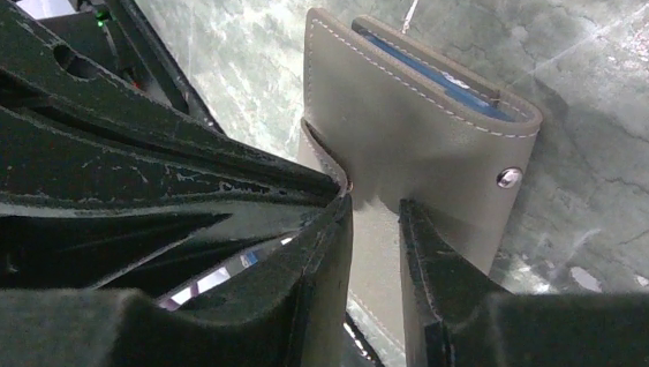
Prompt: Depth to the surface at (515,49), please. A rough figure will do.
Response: It's about 11 cm away.

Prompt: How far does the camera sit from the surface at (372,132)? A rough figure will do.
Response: It's roughly 15 cm from the lens.

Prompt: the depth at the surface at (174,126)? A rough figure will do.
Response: 12 cm, roughly.

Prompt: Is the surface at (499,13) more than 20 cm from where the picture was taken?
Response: no

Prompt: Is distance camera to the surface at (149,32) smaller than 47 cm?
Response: yes

